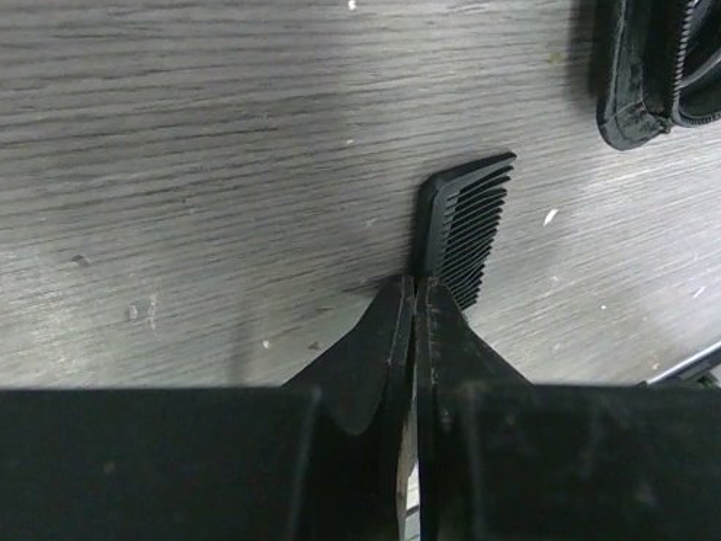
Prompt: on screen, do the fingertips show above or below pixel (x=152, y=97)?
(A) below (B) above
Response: A

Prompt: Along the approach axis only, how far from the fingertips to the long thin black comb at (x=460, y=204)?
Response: 5 mm

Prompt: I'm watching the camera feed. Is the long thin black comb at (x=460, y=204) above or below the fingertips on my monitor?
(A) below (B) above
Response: B

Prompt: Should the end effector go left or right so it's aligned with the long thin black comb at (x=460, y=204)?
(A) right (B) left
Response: A

